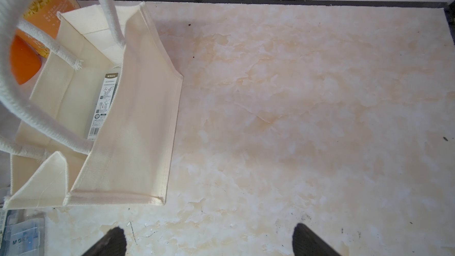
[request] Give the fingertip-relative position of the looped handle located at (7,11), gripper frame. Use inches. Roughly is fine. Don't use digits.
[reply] Left four inches, then up four inches, then forward one inch.
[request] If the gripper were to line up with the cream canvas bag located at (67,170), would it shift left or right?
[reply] Left.
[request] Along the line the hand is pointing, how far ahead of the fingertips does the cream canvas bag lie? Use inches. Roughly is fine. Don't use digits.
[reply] Three inches.
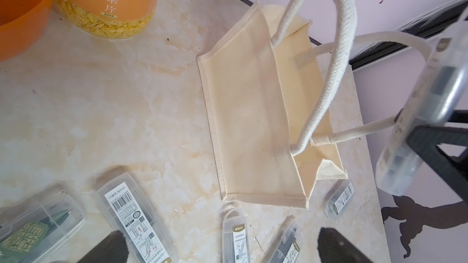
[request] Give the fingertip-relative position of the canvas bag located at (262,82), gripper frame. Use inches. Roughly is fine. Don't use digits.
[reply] Right two inches, then up one inch, then forward eight inches.
